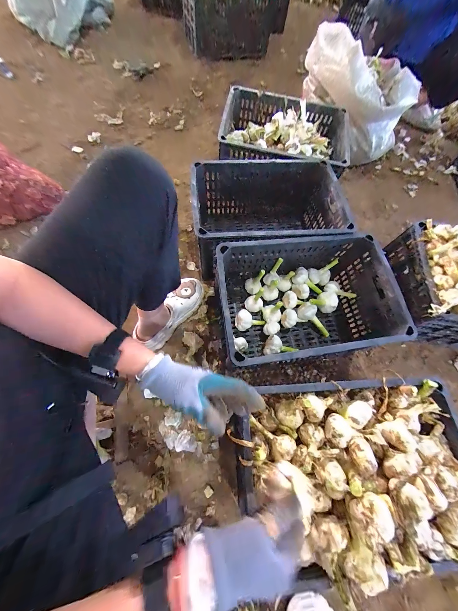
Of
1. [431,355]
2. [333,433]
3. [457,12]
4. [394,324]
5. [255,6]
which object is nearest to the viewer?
[333,433]

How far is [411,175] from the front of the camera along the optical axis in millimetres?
1034

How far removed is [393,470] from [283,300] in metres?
0.447

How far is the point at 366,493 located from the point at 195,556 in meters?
0.282

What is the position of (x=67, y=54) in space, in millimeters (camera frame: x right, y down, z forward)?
(-887, -1374, 1155)

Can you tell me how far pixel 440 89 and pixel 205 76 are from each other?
3.916 ft

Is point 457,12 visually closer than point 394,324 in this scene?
No

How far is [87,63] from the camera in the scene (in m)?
1.060

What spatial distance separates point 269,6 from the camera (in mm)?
1135

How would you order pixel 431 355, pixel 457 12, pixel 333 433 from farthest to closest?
pixel 457 12 > pixel 431 355 > pixel 333 433

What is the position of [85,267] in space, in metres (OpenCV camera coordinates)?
(-0.614, -0.162, 0.899)

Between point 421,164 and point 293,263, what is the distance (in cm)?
105.3

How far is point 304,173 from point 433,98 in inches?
42.50

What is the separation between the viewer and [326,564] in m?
0.336

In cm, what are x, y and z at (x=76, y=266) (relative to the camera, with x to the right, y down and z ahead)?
(-64.5, -16.4, 89.2)

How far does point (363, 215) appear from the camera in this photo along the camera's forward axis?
937mm

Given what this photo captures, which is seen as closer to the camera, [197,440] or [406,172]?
[197,440]

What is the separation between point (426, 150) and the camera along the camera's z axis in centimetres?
108.3

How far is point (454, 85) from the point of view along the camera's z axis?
105.6 cm

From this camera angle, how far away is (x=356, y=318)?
0.662m

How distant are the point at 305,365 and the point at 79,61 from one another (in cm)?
183.2

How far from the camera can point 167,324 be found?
0.612 meters

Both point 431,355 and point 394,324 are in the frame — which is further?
point 431,355
